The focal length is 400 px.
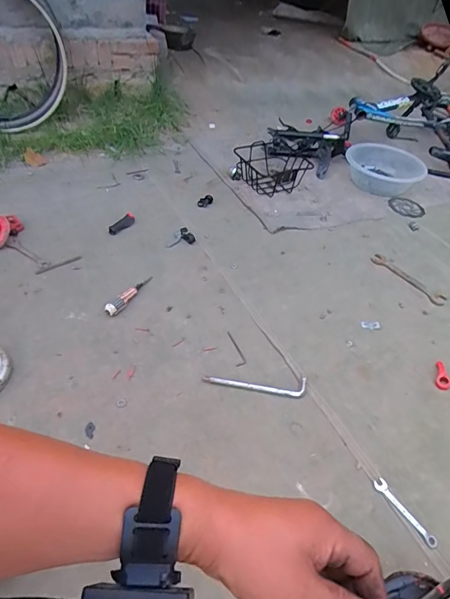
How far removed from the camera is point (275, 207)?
1.450m

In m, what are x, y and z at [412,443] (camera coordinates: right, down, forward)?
(0.418, 0.320, 0.881)

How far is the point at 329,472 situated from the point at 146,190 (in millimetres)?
1095

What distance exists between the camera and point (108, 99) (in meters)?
1.711

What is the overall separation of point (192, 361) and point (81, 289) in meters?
0.393

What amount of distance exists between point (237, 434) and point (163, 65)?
1.550 m

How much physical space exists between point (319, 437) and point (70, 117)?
1.717 m

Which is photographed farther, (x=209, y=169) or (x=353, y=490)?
(x=209, y=169)

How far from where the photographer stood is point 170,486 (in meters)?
0.273

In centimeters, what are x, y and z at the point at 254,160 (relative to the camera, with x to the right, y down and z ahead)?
(11.3, -54.0, 153.7)

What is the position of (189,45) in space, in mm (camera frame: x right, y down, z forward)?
(-171, -1217, 1897)

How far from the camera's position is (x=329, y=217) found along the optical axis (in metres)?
1.452

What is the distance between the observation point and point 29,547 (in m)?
0.239

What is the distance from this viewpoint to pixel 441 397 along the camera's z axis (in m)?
0.964

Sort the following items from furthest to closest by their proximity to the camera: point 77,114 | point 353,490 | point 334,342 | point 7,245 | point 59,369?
point 77,114, point 7,245, point 334,342, point 59,369, point 353,490

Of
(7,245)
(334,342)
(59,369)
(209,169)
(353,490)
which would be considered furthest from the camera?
(209,169)

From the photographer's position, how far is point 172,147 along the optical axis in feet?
5.301

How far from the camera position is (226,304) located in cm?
110.2

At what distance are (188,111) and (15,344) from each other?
1.307m

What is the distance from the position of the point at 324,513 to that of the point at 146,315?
32.23 inches

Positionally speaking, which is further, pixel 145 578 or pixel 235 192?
pixel 235 192

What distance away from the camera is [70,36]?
5.025 ft
